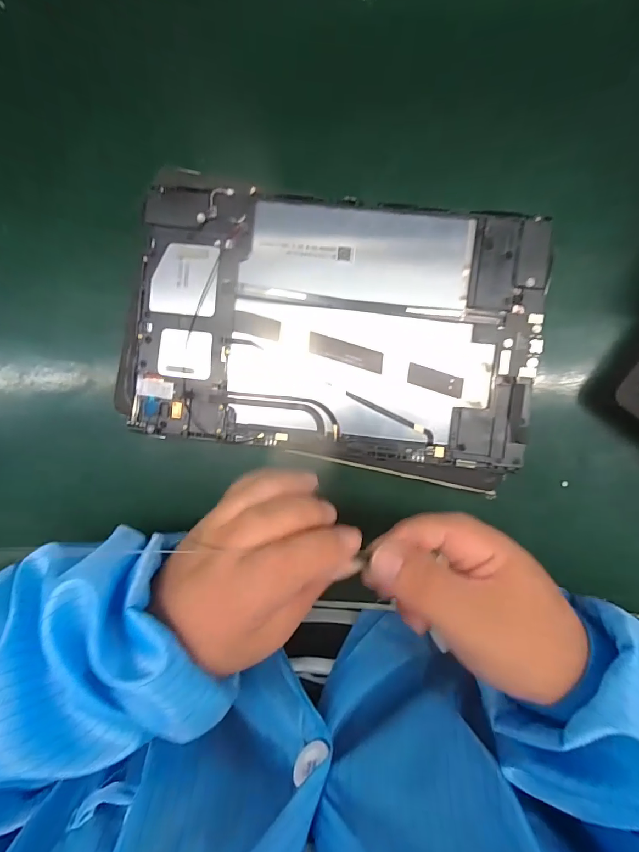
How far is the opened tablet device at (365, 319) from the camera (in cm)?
25.0
